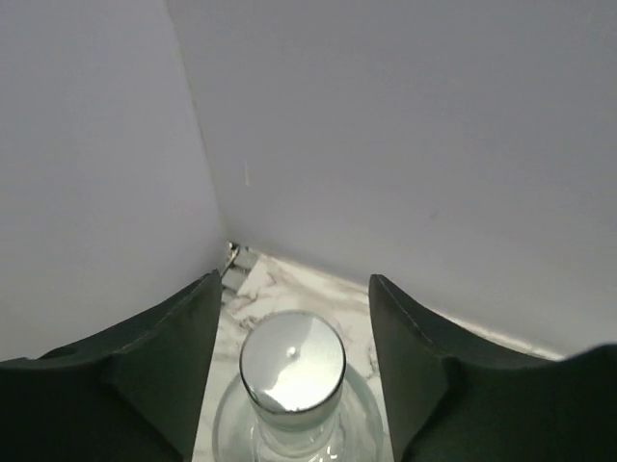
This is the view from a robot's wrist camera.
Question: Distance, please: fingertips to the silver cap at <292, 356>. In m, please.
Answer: 0.04

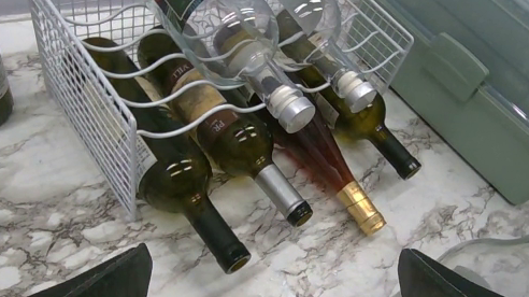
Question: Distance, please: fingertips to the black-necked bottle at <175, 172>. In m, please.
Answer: 0.27

